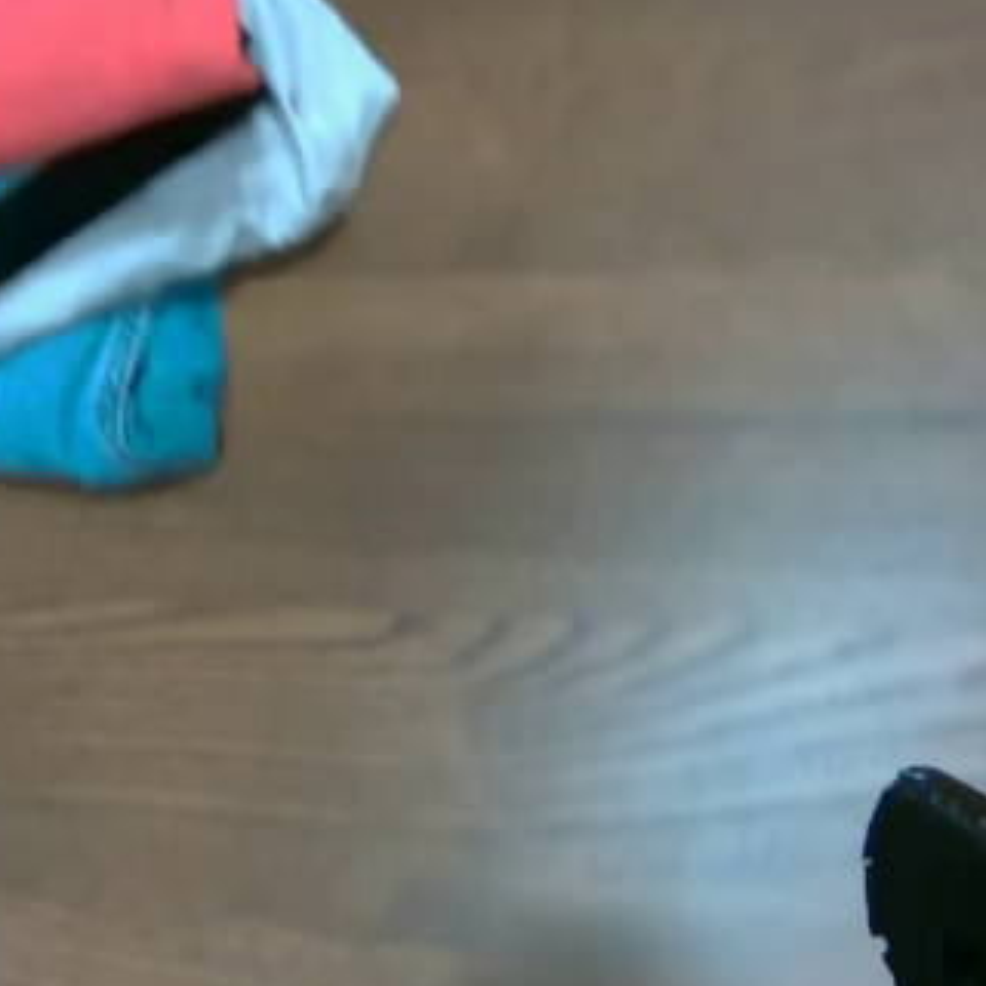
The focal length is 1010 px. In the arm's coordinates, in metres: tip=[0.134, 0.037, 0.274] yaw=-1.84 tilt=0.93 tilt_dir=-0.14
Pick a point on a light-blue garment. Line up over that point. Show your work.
Light-blue garment: at (81, 399)
Going straight down, the gripper lands at: (530, 910)
Offset right in the image ≈ -0.182 m
Offset up in the image ≈ 0.198 m
Image right, in the arm's axes = (cos(yaw), sin(yaw)) = (cos(-1.84), sin(-1.84)) = (-0.266, -0.964)
Image up, in the arm's axes = (-sin(yaw), cos(yaw)) = (0.964, -0.266)
Move = offset right × image right + offset up × image up = -0.182 × (-0.266, -0.964) + 0.198 × (0.964, -0.266) = (0.239, 0.123) m
Goal = tip + move = (0.134, 0.037) + (0.239, 0.123) = (0.373, 0.160) m
Length of the move = √(0.239² + 0.123²) = 0.269 m
Lined up before moving (within 0.02 m)? 0.269 ≥ 0.02, so no
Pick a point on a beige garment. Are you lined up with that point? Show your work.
Beige garment: at (294, 121)
Going straight down, the gripper lands at: (530, 910)
Offset right in the image ≈ -0.089 m
Offset up in the image ≈ 0.319 m
Image right, in the arm's axes = (cos(yaw), sin(yaw)) = (cos(-1.84), sin(-1.84)) = (-0.266, -0.964)
Image up, in the arm's axes = (-sin(yaw), cos(yaw)) = (0.964, -0.266)
Move = offset right × image right + offset up × image up = -0.089 × (-0.266, -0.964) + 0.319 × (0.964, -0.266) = (0.331, 0.001) m
Goal = tip + move = (0.134, 0.037) + (0.331, 0.001) = (0.465, 0.038) m
Length of the move = √(0.331² + 0.001²) = 0.331 m
Lined up (within 0.02 m)? 0.331 ≥ 0.02, so no
